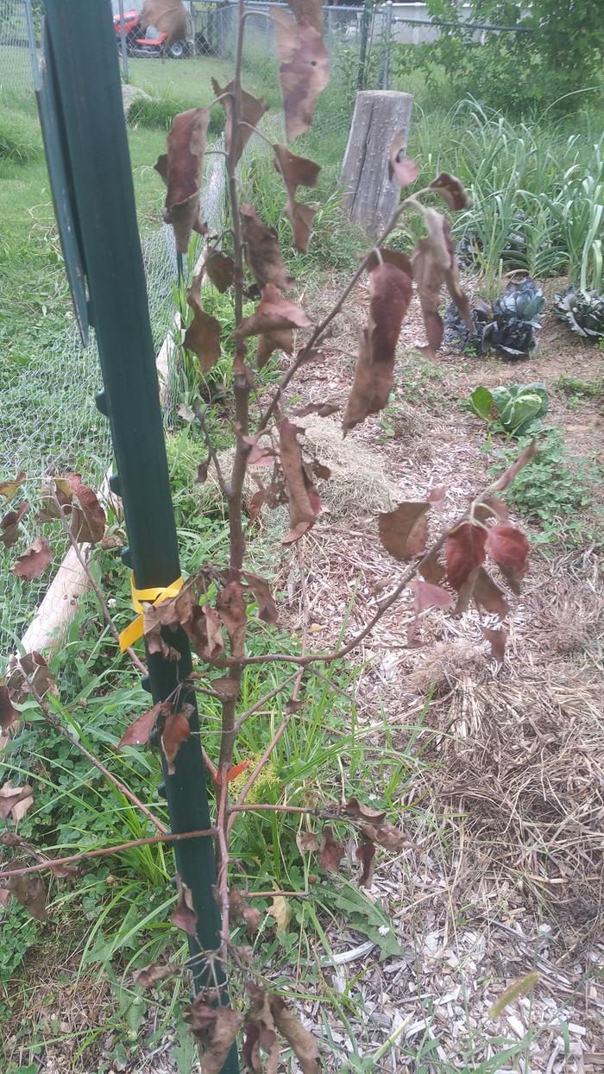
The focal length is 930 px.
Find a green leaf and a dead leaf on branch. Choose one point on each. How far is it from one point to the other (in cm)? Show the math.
Green leaf: at (365, 919), depth: about 103.8 cm
Dead leaf on branch: at (379, 343), depth: about 48.1 cm
Difference across the image: about 52.5 cm
Depth difference = 103.8 - 48.1 = 55.7 cm
Total distance = sqrt(difference across the image^2 + depth difference^2) = sqrt(52.5^2 + 55.7^2) = 76.5 cm
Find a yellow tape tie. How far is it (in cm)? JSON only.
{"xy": [137, 607], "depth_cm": 66.7}
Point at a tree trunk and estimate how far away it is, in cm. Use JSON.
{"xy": [374, 157], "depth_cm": 313.6}
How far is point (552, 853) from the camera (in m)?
1.109
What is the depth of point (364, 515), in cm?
169.7
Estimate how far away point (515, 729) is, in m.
1.234
